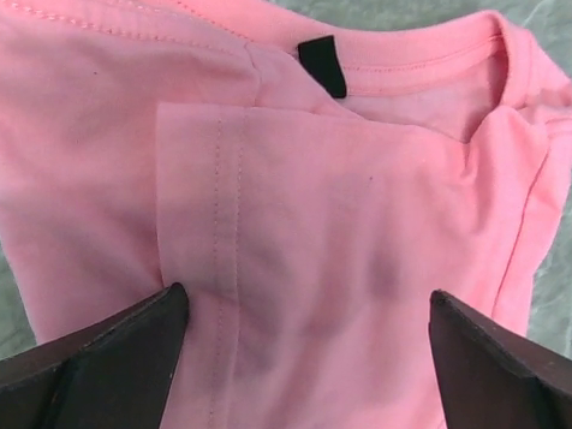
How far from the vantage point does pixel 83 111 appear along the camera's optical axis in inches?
5.28

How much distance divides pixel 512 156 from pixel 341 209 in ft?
0.269

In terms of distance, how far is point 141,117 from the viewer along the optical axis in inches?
5.52

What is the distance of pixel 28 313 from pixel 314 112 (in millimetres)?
106

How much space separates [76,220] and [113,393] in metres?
0.054

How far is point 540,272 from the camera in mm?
234

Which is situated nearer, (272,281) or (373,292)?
(272,281)

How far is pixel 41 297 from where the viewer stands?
5.26 inches

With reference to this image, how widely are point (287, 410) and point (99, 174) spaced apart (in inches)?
4.06

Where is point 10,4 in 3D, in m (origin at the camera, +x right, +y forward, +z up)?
(-0.068, 0.124, 0.052)

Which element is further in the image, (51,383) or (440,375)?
(440,375)

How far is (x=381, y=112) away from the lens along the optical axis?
0.179 meters

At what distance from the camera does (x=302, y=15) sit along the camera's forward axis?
162 mm

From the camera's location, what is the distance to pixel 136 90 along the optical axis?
0.139 m

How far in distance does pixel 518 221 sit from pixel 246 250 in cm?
12.6

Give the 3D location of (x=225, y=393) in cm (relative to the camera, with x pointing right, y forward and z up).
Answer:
(-2.0, 15.7, -6.1)

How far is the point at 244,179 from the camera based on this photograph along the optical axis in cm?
15.2

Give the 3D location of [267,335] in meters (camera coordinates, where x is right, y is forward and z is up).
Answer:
(-0.006, 0.162, -0.042)

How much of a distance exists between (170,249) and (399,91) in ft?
0.340

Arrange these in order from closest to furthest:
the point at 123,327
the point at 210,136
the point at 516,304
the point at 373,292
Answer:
the point at 123,327
the point at 210,136
the point at 373,292
the point at 516,304

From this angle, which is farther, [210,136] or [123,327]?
[210,136]

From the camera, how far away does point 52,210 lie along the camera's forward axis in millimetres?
133

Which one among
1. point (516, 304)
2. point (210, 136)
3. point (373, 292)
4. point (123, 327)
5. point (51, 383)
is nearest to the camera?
point (51, 383)
